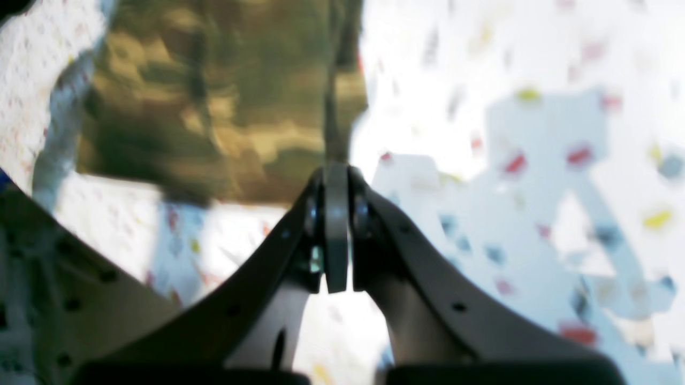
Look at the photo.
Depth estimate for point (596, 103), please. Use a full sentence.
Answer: In this image, the depth of point (596, 103) is roughly 12.3 cm.
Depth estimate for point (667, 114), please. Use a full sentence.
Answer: In this image, the depth of point (667, 114) is roughly 11.4 cm.
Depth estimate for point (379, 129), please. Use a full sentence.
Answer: In this image, the depth of point (379, 129) is roughly 15.6 cm.
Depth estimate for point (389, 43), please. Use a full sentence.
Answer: In this image, the depth of point (389, 43) is roughly 15.4 cm.
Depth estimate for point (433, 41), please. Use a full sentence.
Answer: In this image, the depth of point (433, 41) is roughly 14.6 cm.
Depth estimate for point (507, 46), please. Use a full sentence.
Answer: In this image, the depth of point (507, 46) is roughly 13.5 cm.
